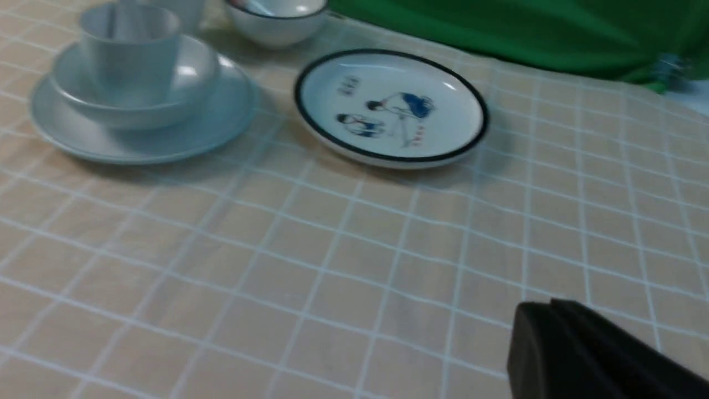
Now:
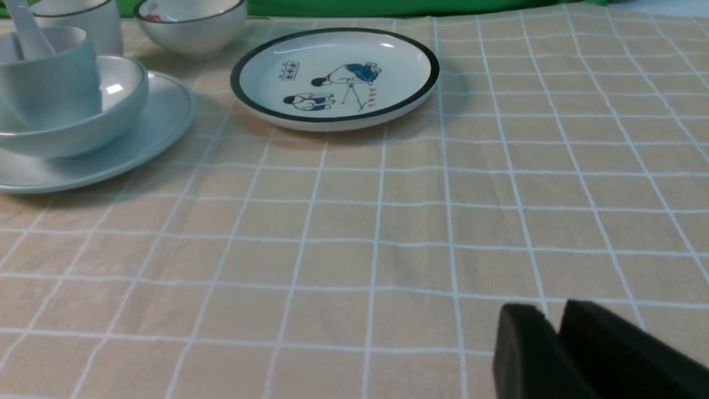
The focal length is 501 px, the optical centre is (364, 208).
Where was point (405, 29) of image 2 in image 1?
[468, 66]
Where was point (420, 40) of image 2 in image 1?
[478, 84]
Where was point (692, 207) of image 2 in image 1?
[680, 330]
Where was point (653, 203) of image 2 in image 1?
[647, 316]
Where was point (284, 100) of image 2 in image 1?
[337, 116]
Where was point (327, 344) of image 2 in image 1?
[323, 378]
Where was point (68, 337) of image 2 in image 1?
[100, 311]
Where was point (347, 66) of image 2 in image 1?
[403, 95]
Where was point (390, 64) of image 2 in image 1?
[445, 105]
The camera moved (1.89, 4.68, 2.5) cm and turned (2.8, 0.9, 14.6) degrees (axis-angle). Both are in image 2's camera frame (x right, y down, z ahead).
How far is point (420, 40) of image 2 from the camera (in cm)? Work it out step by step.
Match in image 1: (478, 84)
Lens distortion: small
With the camera's turn undone = (478, 84) rotated by (-2.8, -0.9, -14.6) degrees = (437, 87)
Shift in y = 87 - 40 = 47 px
Pixels from centre = 87 - 208 = -121 px
Depth = (focal length * move down - pixels from centre * move ahead) / shift = (501 * 4.68 - (-121) * 2.5) / 47 = (2344.68 - (-302.5)) / 47 = 2647.18 / 47 = 56.3 cm
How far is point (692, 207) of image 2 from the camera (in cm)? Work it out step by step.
Match in image 1: (680, 330)
Lens distortion: small
With the camera's turn undone = (680, 330) rotated by (-2.8, -0.9, -14.6) degrees = (695, 272)
Shift in y = 272 - 207 = 65 px
Pixels from centre = 272 - 208 = 64 px
Depth = (focal length * move down - pixels from centre * move ahead) / shift = (501 * 4.68 - 64 * 2.5) / 65 = (2344.68 - 160) / 65 = 2184.68 / 65 = 33.6 cm
